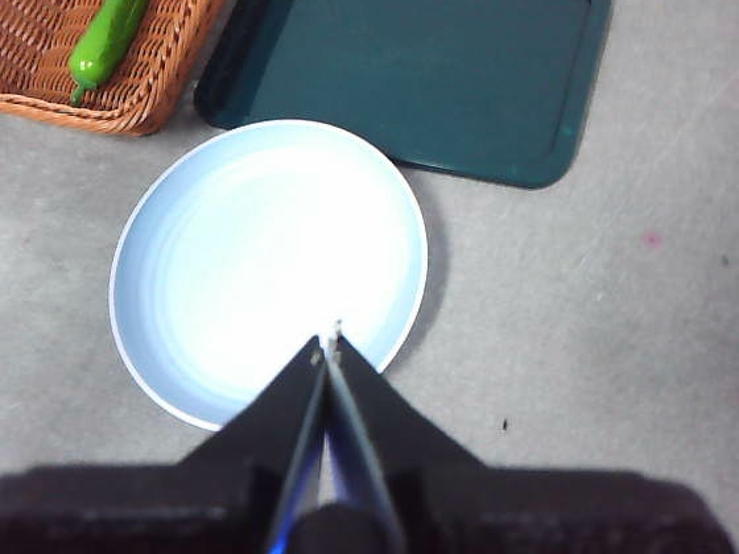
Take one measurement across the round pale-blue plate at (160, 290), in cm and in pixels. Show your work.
True span ≈ 19.8 cm
Opposite edges: (111, 320), (419, 210)
Span in pixels = sqrt((419 - 111)^2 + (320 - 210)^2) = 327 px
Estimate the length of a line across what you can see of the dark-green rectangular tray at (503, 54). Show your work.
True span ≈ 26.8 cm
Opposite edges: (229, 17), (592, 89)
Span in pixels = sqrt((592 - 229)^2 + (89 - 17)^2) = 370 px
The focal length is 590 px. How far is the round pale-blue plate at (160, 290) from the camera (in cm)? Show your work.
Distance = focal length * true span / span in pixels = 590 * 19.8 / 327 = 35.7 cm
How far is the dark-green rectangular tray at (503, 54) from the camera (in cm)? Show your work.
Distance = focal length * true span / span in pixels = 590 * 26.8 / 370 = 42.7 cm
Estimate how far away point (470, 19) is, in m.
0.416
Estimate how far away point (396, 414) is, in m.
0.093
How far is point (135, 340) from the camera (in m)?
0.367
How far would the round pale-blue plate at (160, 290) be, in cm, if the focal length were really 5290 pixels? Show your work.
Distance = focal length * true span / span in pixels = 5290 * 19.8 / 327 = 320.3 cm
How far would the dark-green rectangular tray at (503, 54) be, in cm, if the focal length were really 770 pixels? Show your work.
Distance = focal length * true span / span in pixels = 770 * 26.8 / 370 = 55.8 cm
